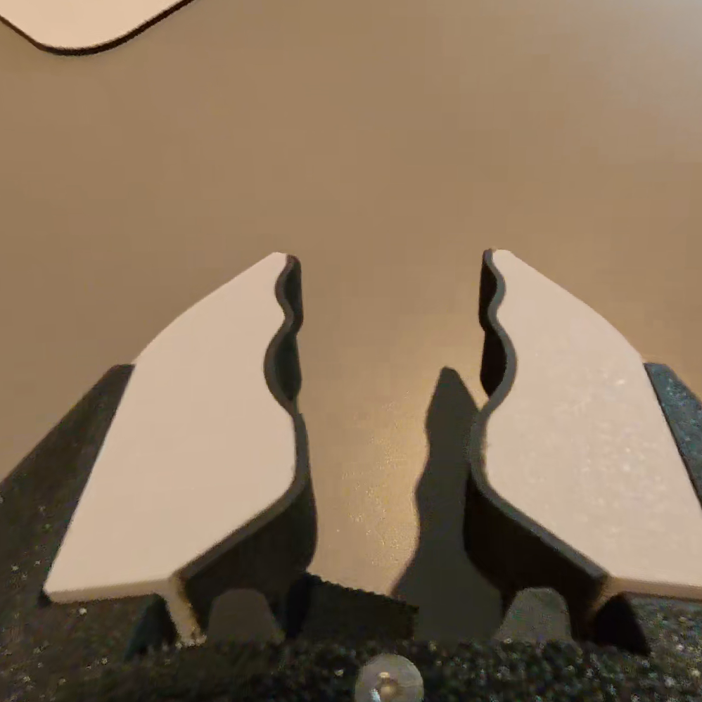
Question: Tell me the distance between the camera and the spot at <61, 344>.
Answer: Around 19.6 cm.

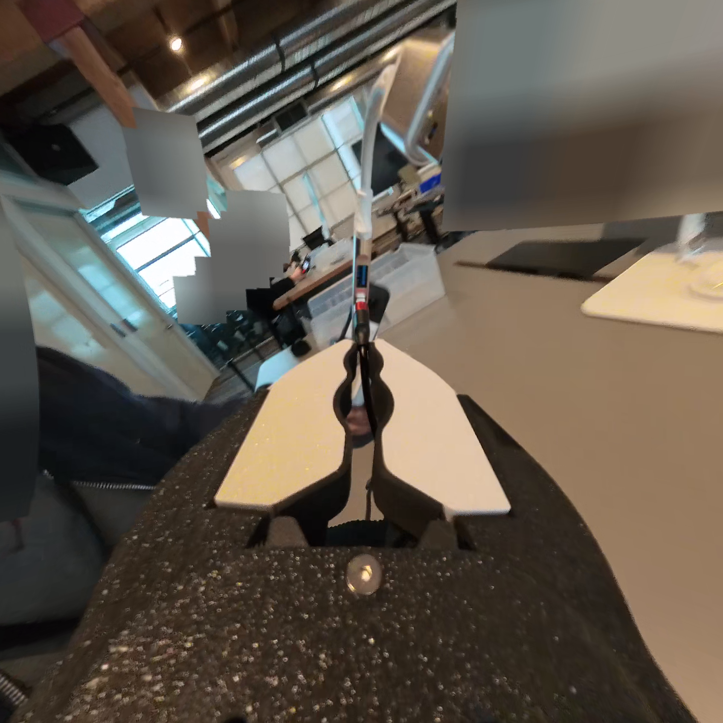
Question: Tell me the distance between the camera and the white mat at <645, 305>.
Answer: Around 32.9 cm.

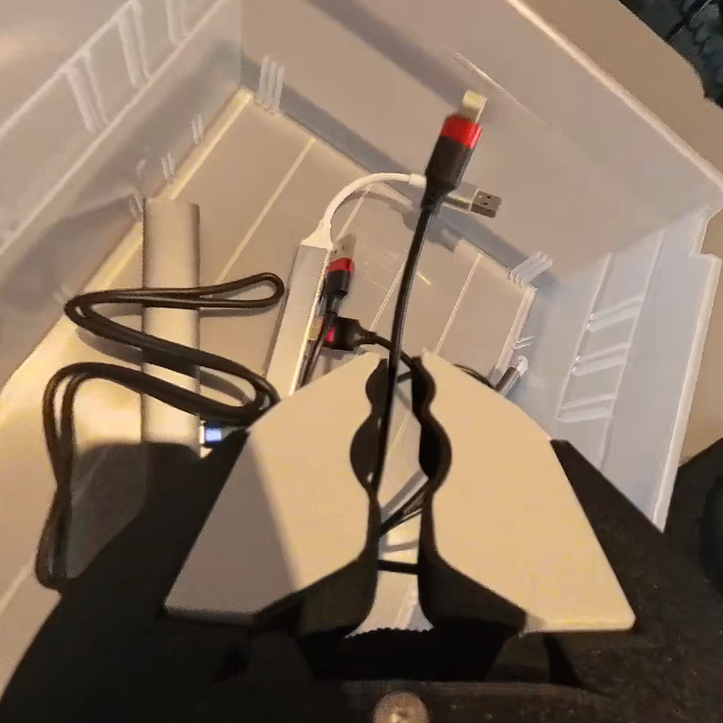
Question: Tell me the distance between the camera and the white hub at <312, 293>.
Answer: Around 21.8 cm.

